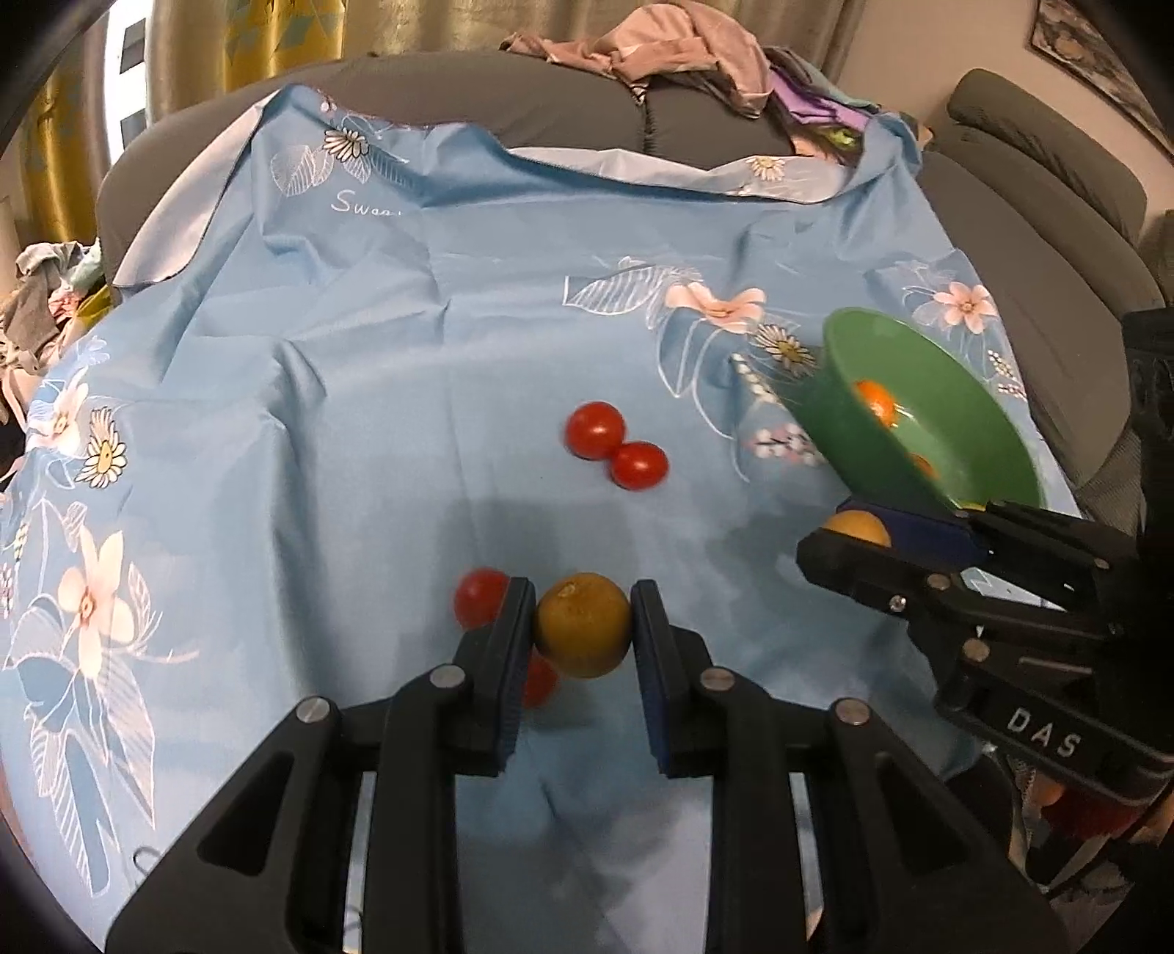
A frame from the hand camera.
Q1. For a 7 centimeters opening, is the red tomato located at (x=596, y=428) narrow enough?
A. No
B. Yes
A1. B. Yes

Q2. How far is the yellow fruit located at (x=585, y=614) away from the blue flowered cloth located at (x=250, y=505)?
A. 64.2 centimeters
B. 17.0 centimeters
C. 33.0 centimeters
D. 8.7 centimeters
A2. B. 17.0 centimeters

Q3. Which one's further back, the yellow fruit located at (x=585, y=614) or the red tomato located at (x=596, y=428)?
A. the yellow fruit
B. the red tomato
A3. B. the red tomato

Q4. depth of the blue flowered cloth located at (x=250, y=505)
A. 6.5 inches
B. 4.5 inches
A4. A. 6.5 inches

